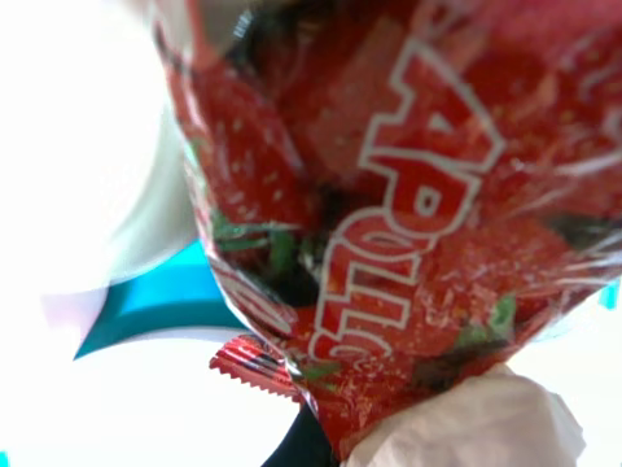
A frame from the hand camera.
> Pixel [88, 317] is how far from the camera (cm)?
Around 16.7 cm.
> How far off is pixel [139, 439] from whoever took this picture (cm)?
Around 19.8 cm.
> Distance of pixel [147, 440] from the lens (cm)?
Around 19.8 cm.
